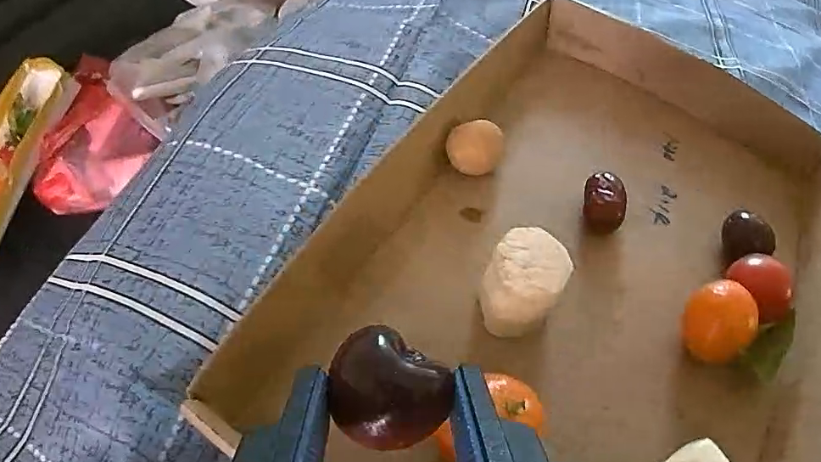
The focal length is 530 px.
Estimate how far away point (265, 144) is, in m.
0.239
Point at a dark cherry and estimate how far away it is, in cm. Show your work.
Position in the image: (392, 395)
Endpoints: (333, 356), (435, 428)
Size in the image = √((435 - 333)² + (428 - 356)²) = 125 px
Actual size ≈ 2.8 cm
Depth = focal length × actual size / size in the image = 530 × 2.8 / 125 = 11.9 cm
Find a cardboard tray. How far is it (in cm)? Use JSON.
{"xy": [584, 92], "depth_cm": 28.5}
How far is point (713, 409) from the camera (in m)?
0.177
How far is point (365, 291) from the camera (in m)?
0.211
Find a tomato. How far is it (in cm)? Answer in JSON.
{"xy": [721, 311], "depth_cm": 17.0}
